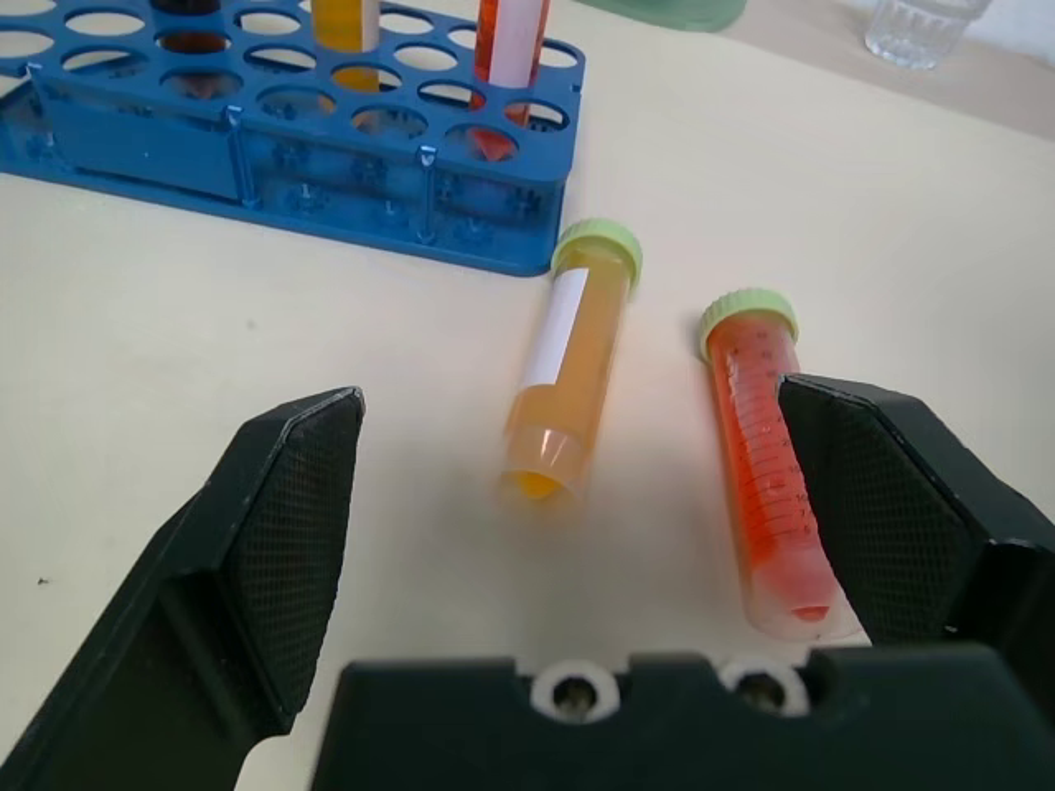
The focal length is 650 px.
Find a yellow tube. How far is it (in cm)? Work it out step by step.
Pixel: (564, 374)
Edge pixels: (532, 350), (610, 370)
Apparent span = sqrt((610 - 532)^2 + (370 - 350)^2) = 81 px
True span: about 2.5 cm
Distance from the camera = focal length * true span / apparent span = 650 * 2.5 / 81 = 20.1 cm
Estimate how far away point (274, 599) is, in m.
0.068
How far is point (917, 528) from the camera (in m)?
0.069
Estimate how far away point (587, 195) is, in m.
0.303
